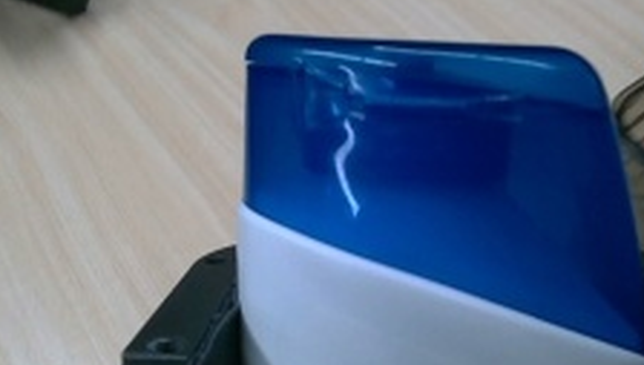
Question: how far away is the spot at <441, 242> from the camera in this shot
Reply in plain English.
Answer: The depth is 7 centimeters.

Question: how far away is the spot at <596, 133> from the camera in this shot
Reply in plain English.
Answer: The depth is 7 centimeters.

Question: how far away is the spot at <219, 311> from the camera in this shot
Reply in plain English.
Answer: The depth is 8 centimeters.

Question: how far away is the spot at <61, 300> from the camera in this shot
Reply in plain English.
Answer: The depth is 22 centimeters.

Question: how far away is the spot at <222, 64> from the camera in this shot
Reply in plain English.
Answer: The depth is 27 centimeters.

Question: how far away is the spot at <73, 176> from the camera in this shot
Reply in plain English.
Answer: The depth is 25 centimeters.

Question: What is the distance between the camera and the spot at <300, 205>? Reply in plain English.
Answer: That's 8 centimeters.

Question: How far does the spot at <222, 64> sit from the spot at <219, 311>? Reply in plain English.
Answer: I'd say 20 centimeters.

